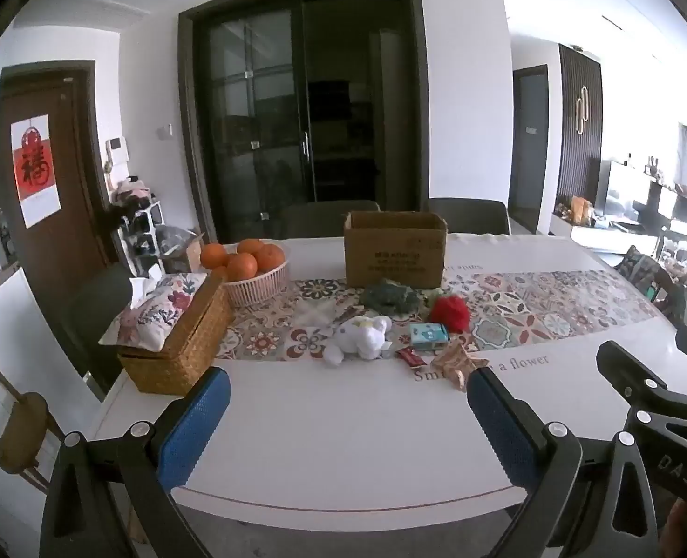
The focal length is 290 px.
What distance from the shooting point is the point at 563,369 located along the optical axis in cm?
40.7

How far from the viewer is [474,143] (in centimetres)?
154.8

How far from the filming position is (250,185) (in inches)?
72.80

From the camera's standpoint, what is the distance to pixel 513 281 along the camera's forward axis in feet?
2.272

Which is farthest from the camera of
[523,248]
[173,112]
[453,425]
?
[173,112]

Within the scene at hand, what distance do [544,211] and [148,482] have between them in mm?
3612

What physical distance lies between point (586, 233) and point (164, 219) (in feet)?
12.587

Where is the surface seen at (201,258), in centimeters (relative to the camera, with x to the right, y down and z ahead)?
(-38.2, -5.7, 70.4)

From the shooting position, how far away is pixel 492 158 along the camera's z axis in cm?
159.2

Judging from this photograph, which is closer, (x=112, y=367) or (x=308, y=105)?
(x=112, y=367)

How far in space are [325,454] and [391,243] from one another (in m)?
0.457

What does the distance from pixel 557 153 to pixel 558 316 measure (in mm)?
2821

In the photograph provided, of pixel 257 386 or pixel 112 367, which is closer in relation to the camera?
pixel 257 386

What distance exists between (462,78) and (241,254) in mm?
1681

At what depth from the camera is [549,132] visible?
7.368 feet

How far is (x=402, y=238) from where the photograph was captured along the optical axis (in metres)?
0.626

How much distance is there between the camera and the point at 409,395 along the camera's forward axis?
0.420 metres

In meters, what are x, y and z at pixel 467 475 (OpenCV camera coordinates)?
(0.162, 0.257, 0.285)

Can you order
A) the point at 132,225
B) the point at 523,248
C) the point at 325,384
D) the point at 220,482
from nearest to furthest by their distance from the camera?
the point at 220,482
the point at 325,384
the point at 523,248
the point at 132,225

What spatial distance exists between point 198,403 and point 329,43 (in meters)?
2.088

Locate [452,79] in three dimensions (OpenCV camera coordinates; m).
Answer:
(0.658, -1.231, 1.352)

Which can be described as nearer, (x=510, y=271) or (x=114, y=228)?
(x=510, y=271)

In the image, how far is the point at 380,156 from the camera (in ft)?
6.061
